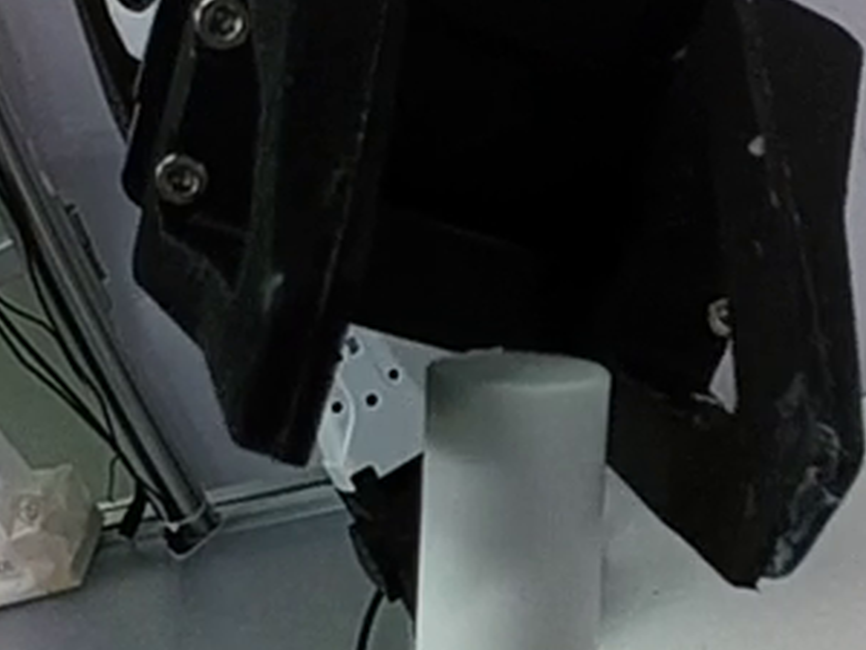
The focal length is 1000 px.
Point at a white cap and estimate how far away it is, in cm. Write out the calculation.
Position in the image: (512, 504)
Opposite edges: (423, 538), (601, 545)
Apparent size = sqrt((601 - 423)**2 + (545 - 538)**2) = 178 px
Actual size ~ 1.5 cm
Distance = focal length * actual size / apparent size = 1000 * 1.5 / 178 = 8.4 cm
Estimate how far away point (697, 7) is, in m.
0.131
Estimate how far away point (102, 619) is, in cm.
72.8
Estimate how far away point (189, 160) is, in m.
0.123
